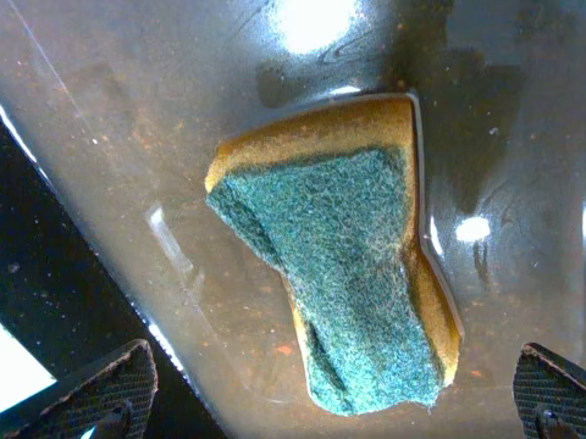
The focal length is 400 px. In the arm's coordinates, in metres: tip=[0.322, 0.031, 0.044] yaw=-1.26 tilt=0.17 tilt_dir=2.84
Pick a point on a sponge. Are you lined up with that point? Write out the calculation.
Sponge: at (336, 244)
Spot straight below the gripper: (338, 311)
Error right in the image ≈ 0.000 m
Error up in the image ≈ 0.022 m
Image right, in the arm's axes = (cos(yaw), sin(yaw)) = (cos(-1.26), sin(-1.26)) = (0.306, -0.952)
Image up, in the arm's axes = (-sin(yaw), cos(yaw)) = (0.952, 0.306)
Move = error right · image right + error up · image up = 0.000 · (0.306, -0.952) + 0.022 · (0.952, 0.306) = (0.021, 0.007) m
Goal = tip + move = (0.322, 0.031) + (0.021, 0.007) = (0.343, 0.038) m
Distance to move = √(0.021² + 0.007²) = 0.022 m
Lined up (within 0.02 m)? 0.022 ≥ 0.02, so no
